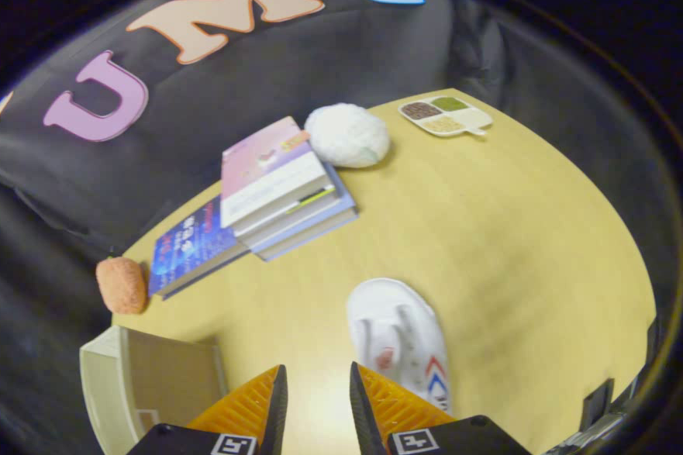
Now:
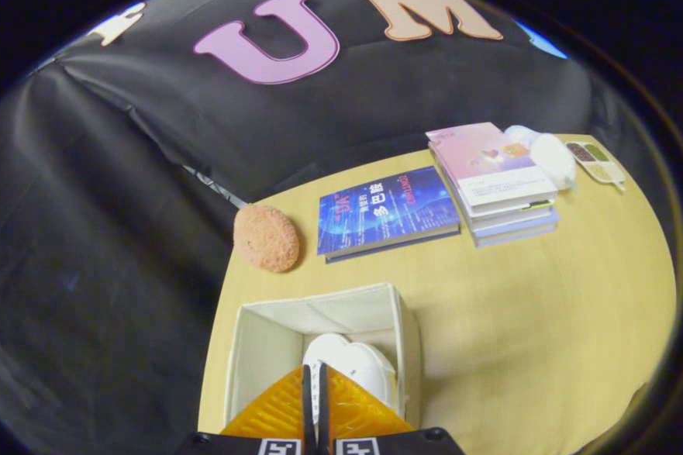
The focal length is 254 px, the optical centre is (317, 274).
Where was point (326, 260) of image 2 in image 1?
[162, 297]
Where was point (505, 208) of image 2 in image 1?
[270, 216]
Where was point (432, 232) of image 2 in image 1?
[224, 257]
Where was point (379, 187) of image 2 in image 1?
[191, 220]
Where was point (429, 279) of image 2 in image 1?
[225, 303]
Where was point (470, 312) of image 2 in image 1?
[259, 332]
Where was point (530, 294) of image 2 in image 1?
[321, 302]
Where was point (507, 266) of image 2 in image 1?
[294, 275]
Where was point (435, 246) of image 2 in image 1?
[230, 268]
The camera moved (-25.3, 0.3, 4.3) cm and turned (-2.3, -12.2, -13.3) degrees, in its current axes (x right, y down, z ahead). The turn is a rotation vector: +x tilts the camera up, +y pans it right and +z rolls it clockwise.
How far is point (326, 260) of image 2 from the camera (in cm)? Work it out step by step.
In image 1: (162, 297)
Lens distortion: too large to triangulate
Estimated depth ~ 51.0 cm
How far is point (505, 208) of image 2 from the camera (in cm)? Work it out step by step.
In image 1: (270, 216)
Lens distortion: too large to triangulate
Estimated depth ~ 29.5 cm
